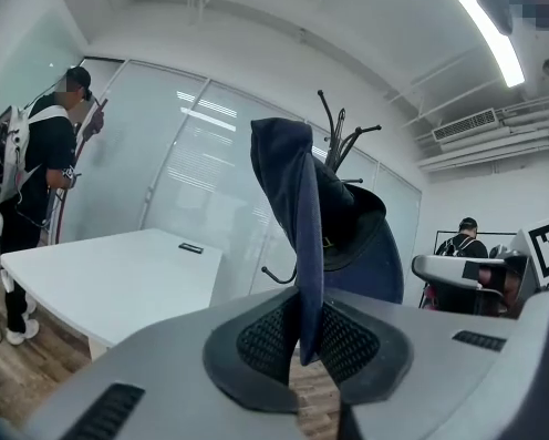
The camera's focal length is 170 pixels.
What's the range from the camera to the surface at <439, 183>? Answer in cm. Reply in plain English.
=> The surface at <439, 183> appears at a camera distance of 171.7 centimetres.
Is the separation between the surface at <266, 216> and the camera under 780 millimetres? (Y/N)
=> N.
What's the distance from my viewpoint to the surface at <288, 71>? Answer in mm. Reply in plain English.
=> The estimated depth of the surface at <288, 71> from the camera is 1444 millimetres.
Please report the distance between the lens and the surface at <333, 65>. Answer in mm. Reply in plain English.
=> The surface at <333, 65> sits 1564 millimetres from the camera.
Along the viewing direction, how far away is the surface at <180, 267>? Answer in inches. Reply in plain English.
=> The surface at <180, 267> sits 28.1 inches from the camera.
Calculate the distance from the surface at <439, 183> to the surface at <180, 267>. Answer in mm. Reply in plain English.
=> The vector from the surface at <439, 183> to the surface at <180, 267> has a length of 3115 millimetres.
